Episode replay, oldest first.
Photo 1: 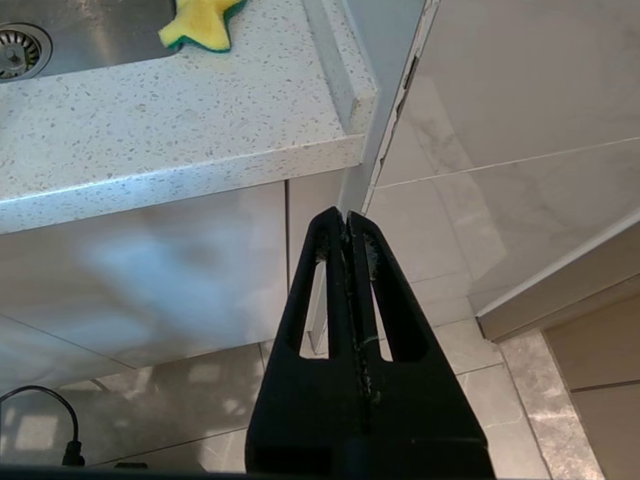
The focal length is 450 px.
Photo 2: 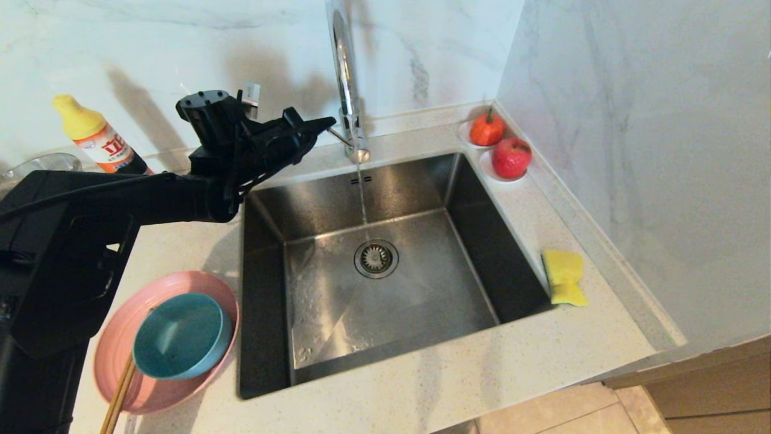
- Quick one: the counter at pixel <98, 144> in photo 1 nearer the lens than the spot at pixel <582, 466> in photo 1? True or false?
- True
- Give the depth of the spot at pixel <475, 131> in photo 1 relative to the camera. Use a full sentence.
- The distance between the lens and the spot at pixel <475, 131> in photo 1 is 11.5 in.
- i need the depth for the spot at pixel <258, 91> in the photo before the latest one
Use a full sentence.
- Along the camera's viewing axis, the spot at pixel <258, 91> in the photo before the latest one is 12.0 in out.
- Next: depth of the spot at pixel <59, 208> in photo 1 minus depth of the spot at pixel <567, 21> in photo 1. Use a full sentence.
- With the spot at pixel <567, 21> in photo 1 set to zero depth, the spot at pixel <59, 208> in photo 1 sits at 2.6 in.
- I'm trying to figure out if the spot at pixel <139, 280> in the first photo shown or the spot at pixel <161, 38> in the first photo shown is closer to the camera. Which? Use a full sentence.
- Of the spot at pixel <139, 280> in the first photo shown and the spot at pixel <161, 38> in the first photo shown, the camera is closer to the spot at pixel <161, 38> in the first photo shown.
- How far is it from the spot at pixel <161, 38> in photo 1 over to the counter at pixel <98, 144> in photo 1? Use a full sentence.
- The direct distance between the spot at pixel <161, 38> in photo 1 and the counter at pixel <98, 144> in photo 1 works out to 3.6 in.
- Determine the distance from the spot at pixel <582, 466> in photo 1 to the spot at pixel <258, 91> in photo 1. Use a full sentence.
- The Euclidean distance from the spot at pixel <582, 466> in photo 1 to the spot at pixel <258, 91> in photo 1 measures 41.3 in.
